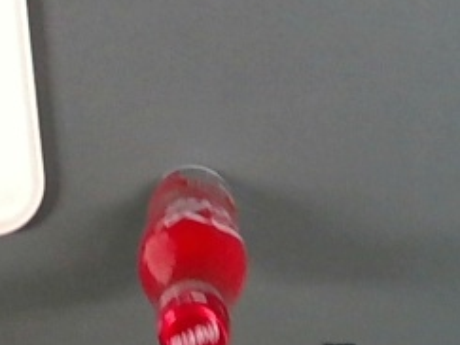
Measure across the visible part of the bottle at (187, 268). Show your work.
Actual span ~ 4.7 cm
Endpoints: (139, 268), (245, 268)
Apparent span = 245 - 139 = 106 px
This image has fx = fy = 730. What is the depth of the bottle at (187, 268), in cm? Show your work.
Depth = focal length * actual span / apparent span = 730 * 4.7 / 106 = 32.4 cm
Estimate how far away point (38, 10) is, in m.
0.433
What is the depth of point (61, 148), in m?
0.442
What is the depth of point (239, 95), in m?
0.433
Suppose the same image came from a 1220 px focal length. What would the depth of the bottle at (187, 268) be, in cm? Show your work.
Depth = focal length * actual span / apparent span = 1220 * 4.7 / 106 = 54.1 cm
